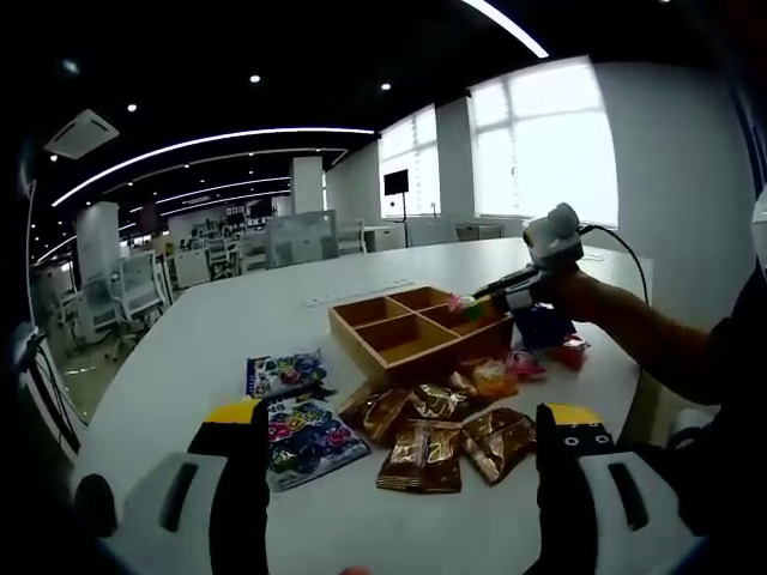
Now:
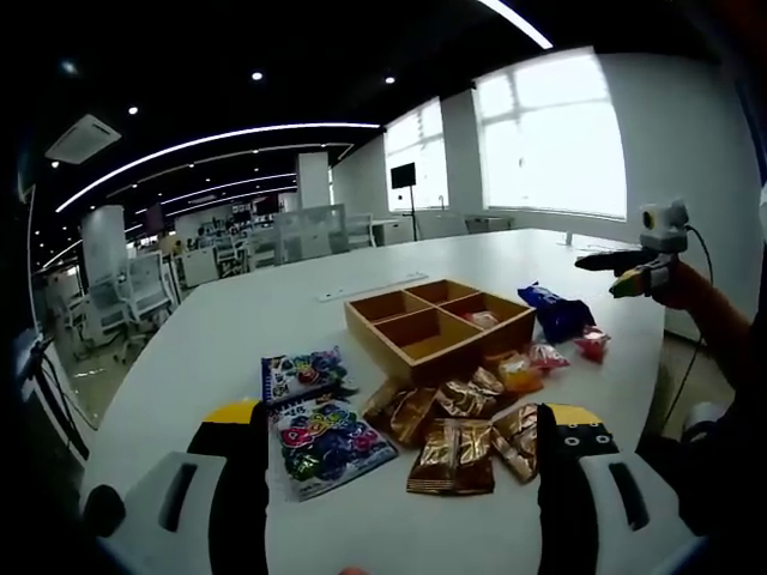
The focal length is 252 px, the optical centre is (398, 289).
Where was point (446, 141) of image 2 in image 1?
[439, 149]
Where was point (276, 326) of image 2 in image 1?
[263, 328]
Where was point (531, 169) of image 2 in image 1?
[523, 177]
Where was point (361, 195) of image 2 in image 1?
[353, 201]
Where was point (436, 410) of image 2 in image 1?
[409, 411]
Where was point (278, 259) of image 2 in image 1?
[269, 263]
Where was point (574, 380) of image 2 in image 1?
[550, 386]
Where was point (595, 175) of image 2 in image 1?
[586, 184]
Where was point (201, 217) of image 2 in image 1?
[195, 218]
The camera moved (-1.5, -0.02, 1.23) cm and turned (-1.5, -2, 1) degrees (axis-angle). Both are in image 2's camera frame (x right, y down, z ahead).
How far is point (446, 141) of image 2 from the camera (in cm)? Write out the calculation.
Match in image 1: (439, 149)
Lens distortion: too large to triangulate
Depth by eye ≈ 304.7 cm
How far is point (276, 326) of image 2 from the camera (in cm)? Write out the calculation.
Match in image 1: (263, 328)
Lens distortion: too large to triangulate
Depth by eye ≈ 42.9 cm
